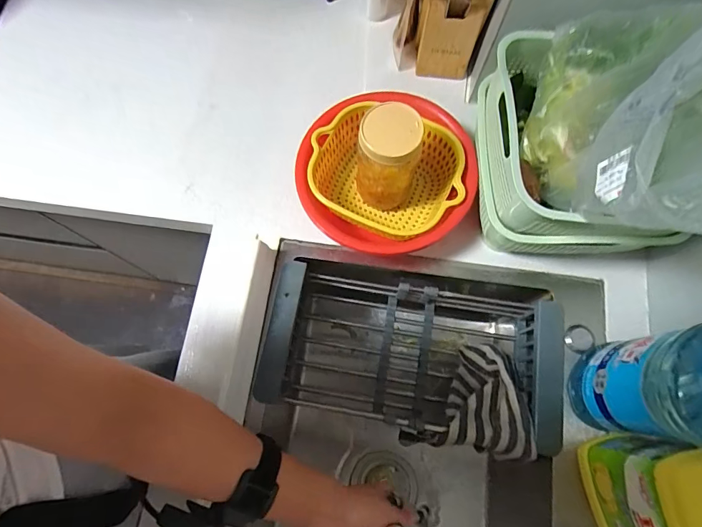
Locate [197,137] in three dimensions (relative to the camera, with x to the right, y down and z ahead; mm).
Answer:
(-236, -193, 615)

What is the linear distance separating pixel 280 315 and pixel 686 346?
1.420 feet

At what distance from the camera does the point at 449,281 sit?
0.559 m

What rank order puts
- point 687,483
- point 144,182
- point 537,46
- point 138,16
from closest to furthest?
point 687,483
point 537,46
point 144,182
point 138,16

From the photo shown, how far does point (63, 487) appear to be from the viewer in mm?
317

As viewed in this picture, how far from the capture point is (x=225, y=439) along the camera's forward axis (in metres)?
0.322

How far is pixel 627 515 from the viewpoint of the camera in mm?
380

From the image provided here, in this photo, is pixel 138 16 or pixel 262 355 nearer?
pixel 262 355

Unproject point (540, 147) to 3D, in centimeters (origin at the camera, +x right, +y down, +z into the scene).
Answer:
(20.8, -12.7, 45.0)

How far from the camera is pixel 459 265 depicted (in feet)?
1.811

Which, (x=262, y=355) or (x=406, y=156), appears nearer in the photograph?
(x=406, y=156)

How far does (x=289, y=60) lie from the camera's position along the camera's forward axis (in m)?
0.806

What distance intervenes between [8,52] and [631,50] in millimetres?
857

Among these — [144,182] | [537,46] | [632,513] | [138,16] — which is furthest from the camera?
[138,16]

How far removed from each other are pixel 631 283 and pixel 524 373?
0.610 feet

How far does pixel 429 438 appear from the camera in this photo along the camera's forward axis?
51.7cm

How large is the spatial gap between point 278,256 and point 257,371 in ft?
0.517

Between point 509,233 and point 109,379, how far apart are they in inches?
16.18

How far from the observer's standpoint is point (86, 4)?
27.13 inches

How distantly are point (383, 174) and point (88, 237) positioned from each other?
0.716 metres

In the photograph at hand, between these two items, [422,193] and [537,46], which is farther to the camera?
[422,193]

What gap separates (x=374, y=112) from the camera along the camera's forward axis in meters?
0.458

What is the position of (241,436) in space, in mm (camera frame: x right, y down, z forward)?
(-94, 149, 336)
